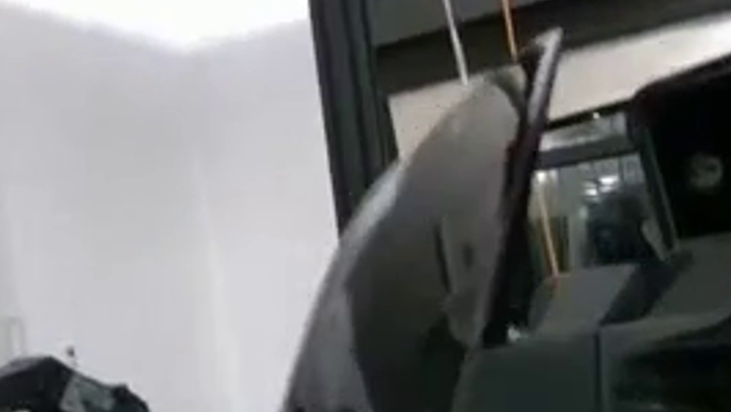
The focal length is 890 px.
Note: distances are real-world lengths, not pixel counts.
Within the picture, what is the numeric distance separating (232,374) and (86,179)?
0.97 metres

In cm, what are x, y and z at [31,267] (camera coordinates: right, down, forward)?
(-120.3, 21.3, 307.1)

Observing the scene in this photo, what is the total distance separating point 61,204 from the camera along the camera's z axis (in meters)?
3.19

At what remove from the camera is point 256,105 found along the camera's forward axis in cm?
358.2

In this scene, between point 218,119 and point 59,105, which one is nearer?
point 59,105

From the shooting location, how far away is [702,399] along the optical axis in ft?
0.57

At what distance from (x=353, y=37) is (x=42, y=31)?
286.7cm

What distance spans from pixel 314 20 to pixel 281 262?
286.3 cm

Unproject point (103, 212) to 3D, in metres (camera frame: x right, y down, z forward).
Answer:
(-0.999, 0.019, 3.311)

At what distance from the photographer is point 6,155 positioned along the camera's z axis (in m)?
3.07

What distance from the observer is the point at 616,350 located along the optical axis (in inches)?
6.82

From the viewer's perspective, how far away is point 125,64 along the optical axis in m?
3.50

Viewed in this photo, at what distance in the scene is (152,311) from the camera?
133.69 inches

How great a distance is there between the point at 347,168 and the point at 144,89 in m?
3.00

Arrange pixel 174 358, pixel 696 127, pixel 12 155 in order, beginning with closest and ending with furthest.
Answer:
pixel 696 127 → pixel 12 155 → pixel 174 358

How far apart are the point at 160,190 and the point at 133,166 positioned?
15.0 centimetres

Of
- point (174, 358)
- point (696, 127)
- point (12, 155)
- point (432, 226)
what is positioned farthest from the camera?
point (174, 358)

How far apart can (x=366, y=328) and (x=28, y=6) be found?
3.46 m

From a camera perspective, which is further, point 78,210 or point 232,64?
point 232,64

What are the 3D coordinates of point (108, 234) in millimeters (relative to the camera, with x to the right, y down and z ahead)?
(-980, 103, 3314)

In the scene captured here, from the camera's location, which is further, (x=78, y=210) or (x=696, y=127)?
(x=78, y=210)

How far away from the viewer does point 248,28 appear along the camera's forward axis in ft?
11.85

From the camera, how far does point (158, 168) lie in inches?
138.84
